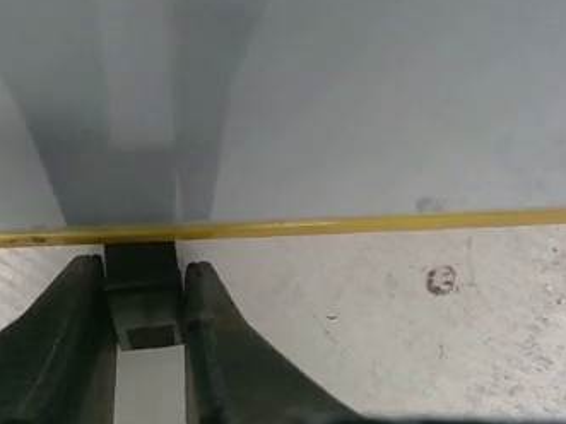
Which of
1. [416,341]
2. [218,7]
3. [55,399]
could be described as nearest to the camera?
[55,399]

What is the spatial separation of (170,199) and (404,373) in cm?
6.4

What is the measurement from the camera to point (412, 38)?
154mm

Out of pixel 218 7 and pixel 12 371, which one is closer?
pixel 12 371

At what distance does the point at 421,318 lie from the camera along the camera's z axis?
16.6cm

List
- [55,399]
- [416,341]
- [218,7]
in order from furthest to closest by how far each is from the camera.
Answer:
[416,341] > [218,7] > [55,399]

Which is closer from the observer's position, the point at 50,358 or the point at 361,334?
the point at 50,358

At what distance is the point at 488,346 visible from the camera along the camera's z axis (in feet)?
0.556

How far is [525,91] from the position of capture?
0.524 feet

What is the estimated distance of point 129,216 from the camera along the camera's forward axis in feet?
0.494

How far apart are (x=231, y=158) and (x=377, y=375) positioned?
57 millimetres

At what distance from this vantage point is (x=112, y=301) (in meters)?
0.132

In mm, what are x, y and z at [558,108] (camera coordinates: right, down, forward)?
(56, -21, 162)

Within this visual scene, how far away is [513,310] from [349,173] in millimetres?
48

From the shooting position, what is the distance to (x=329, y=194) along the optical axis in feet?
0.513

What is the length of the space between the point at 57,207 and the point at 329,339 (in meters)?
0.064

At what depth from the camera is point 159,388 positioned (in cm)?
15.8

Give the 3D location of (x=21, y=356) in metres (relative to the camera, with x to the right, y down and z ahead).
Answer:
(-0.033, 0.018, 0.089)

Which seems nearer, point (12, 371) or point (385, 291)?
point (12, 371)

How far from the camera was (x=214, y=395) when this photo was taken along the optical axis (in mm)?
81

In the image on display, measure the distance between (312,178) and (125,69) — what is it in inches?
1.74

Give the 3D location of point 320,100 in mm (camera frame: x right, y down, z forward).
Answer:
(7, -23, 153)

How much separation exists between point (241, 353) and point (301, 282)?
64 mm
